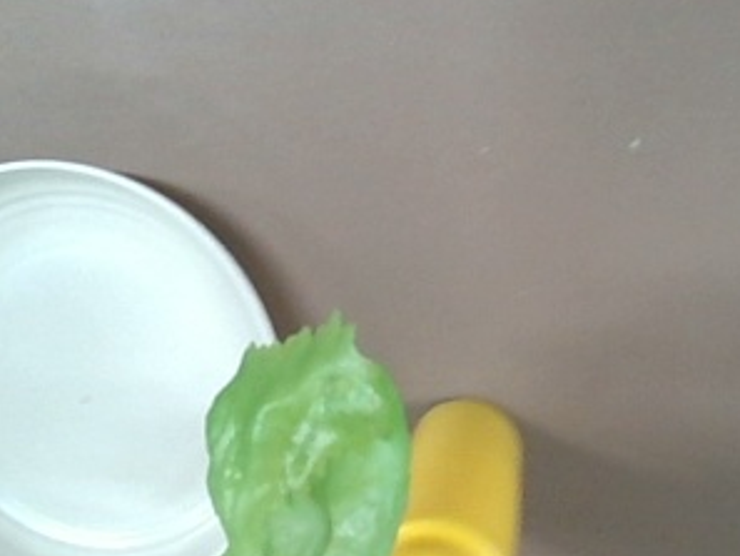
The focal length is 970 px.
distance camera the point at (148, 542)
roughly 43.8 cm
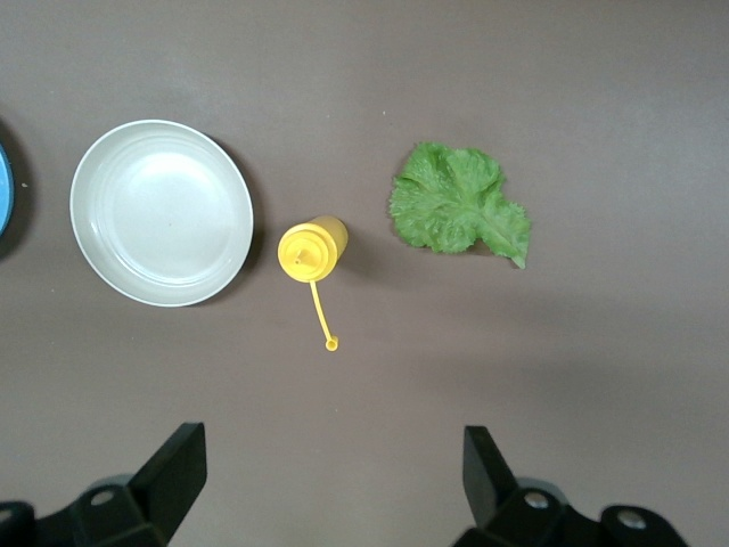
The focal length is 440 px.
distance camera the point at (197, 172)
roughly 47.6 cm
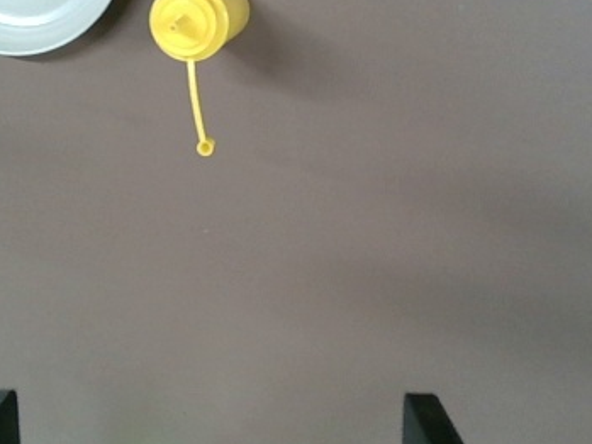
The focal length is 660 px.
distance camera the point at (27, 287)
roughly 61.3 cm
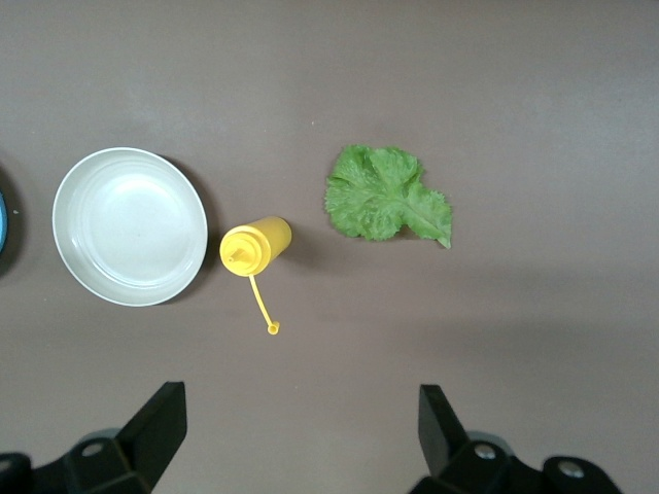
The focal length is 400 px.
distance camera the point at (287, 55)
roughly 46.8 cm
